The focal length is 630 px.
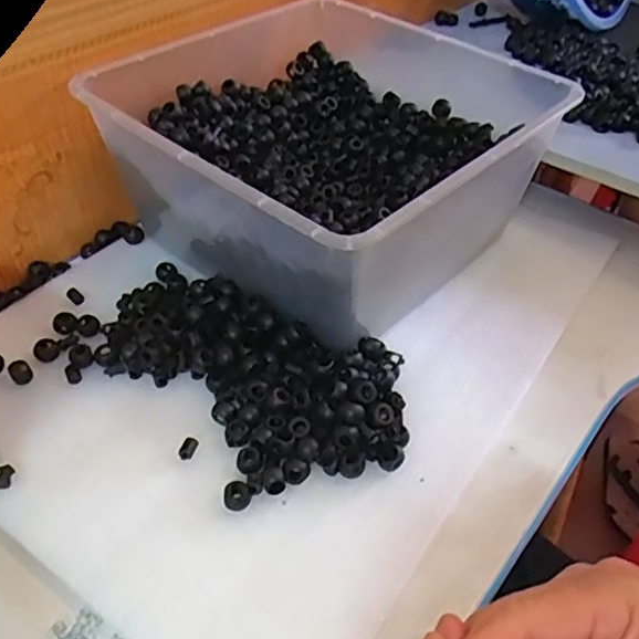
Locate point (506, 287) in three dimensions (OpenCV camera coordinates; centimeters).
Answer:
(16.0, -2.7, 53.7)

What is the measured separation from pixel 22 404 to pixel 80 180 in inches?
8.21

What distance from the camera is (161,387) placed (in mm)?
463

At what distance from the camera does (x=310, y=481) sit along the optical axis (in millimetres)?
406

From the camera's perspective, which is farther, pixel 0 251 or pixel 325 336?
pixel 0 251

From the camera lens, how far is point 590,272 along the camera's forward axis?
0.57 meters

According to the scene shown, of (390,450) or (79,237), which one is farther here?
(79,237)

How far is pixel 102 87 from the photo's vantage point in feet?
1.68

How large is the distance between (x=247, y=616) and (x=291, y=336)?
0.19 metres

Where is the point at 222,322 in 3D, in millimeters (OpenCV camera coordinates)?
(-75, 2, 490)

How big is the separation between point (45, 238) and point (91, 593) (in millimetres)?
317

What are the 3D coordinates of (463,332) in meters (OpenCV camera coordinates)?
(0.115, 0.010, 0.501)

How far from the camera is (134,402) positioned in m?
0.45

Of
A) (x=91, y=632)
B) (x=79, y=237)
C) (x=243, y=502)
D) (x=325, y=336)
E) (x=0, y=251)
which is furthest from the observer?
(x=79, y=237)

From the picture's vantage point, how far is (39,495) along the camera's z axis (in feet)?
1.31

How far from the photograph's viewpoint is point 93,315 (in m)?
0.50

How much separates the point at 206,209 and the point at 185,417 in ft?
0.49

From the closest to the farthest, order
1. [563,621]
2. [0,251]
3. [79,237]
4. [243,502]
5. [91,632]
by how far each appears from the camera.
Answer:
[563,621]
[91,632]
[243,502]
[0,251]
[79,237]

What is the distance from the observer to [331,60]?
0.66 metres

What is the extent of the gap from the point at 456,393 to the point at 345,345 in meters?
0.09

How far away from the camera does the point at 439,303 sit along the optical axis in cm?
52.5

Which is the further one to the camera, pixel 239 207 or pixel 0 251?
pixel 0 251

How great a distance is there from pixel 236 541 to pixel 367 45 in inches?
19.39
